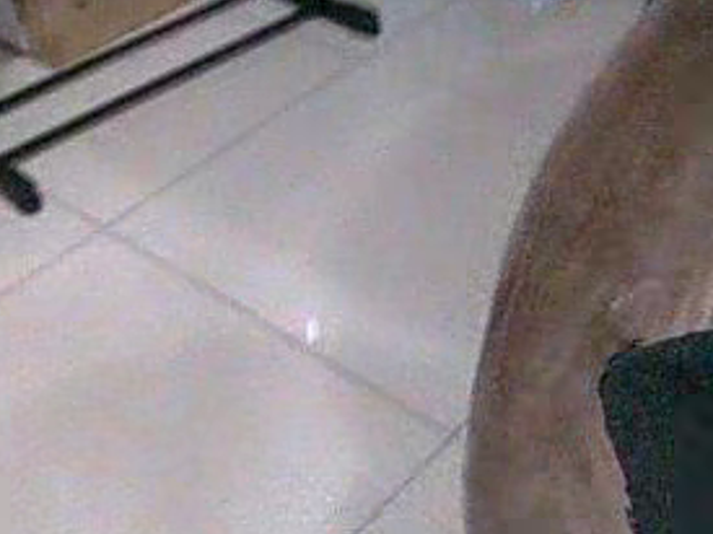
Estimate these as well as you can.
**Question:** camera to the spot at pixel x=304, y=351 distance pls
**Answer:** Approx. 1.152 m

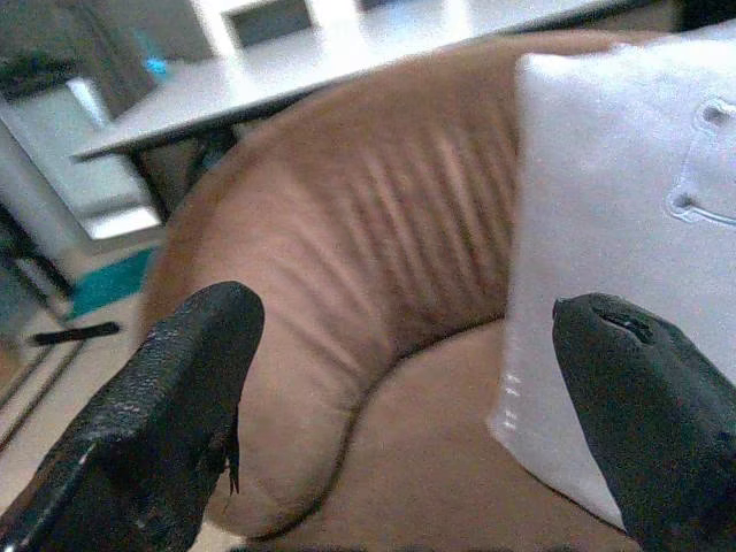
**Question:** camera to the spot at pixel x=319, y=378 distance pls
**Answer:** Approx. 0.547 m

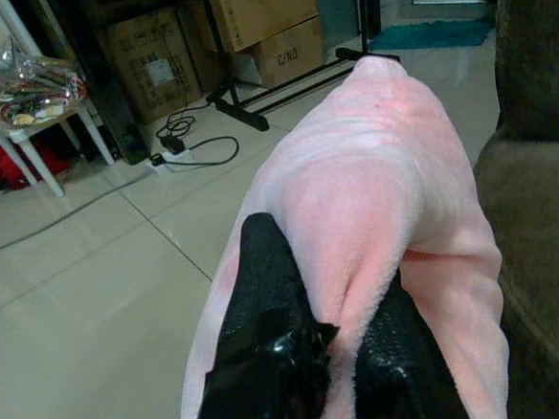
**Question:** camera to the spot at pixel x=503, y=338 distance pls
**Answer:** Approx. 0.124 m

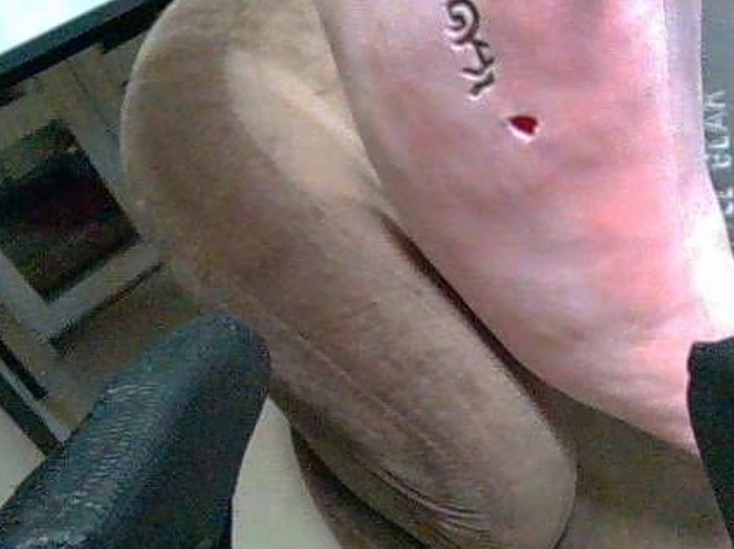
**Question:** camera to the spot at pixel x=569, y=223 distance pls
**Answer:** Approx. 0.295 m

